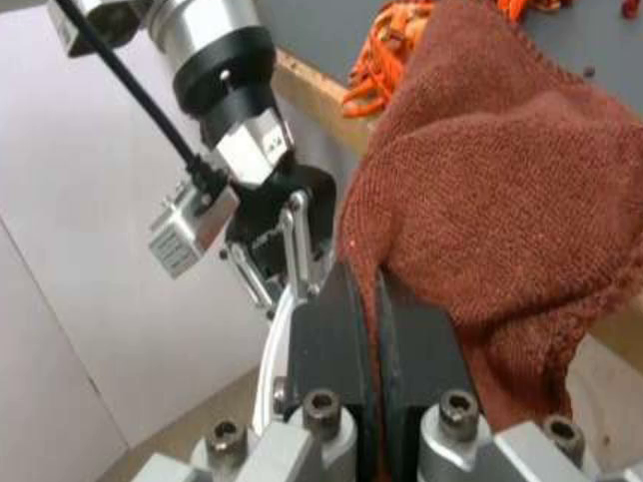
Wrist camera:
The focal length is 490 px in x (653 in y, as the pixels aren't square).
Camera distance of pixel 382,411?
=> It's roughly 104 mm from the lens.
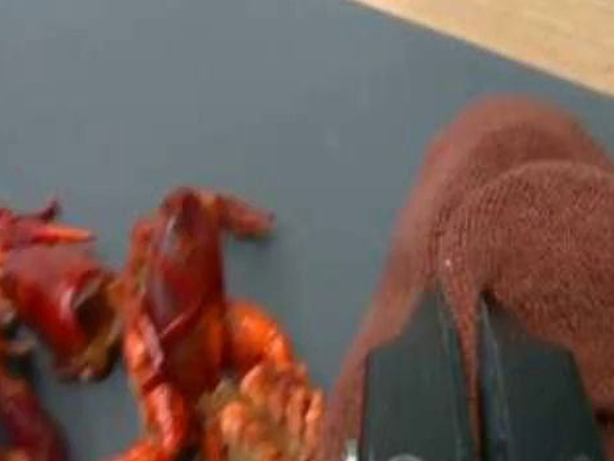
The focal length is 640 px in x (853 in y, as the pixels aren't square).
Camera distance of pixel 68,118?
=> It's roughly 444 mm from the lens.
